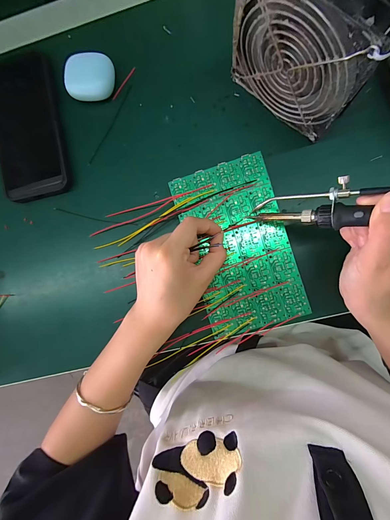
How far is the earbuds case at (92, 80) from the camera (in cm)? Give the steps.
Edge pixels: (63, 77), (115, 77)
True size ≈ 5.9 cm
Size in the image = 115 - 63 = 52 px
Focal length ≈ 250 px
Depth = focal length * true size / size in the image = 250 * 5.9 / 52 = 28.4 cm
